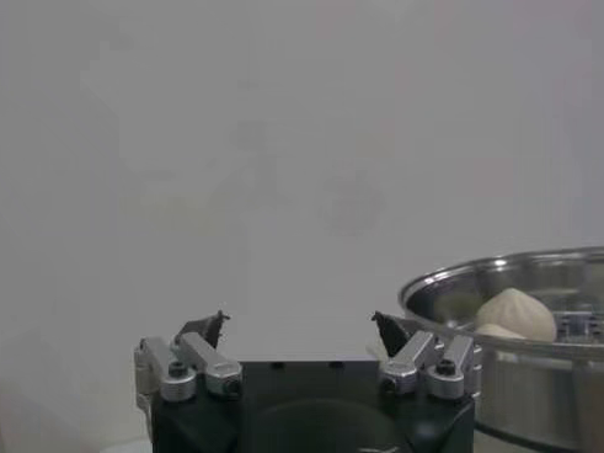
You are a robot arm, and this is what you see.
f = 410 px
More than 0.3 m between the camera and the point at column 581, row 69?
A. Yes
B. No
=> A
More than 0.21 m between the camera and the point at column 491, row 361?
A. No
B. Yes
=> B
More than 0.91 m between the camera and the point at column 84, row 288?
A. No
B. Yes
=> A
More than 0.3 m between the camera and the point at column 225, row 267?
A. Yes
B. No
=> A
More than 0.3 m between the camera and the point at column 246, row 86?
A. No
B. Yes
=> B
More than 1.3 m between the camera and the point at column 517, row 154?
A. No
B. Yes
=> A
